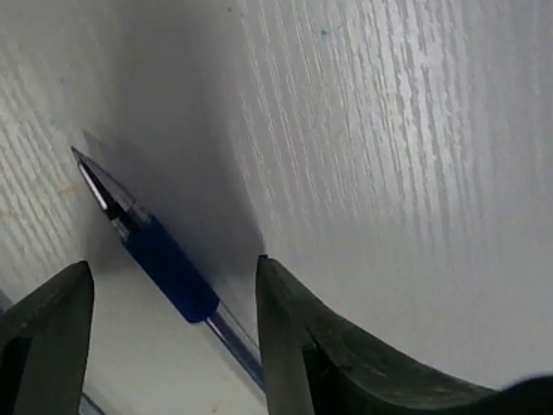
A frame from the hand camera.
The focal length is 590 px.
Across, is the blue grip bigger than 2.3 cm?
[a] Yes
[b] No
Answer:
[b]
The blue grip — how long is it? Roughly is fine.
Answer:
3 cm
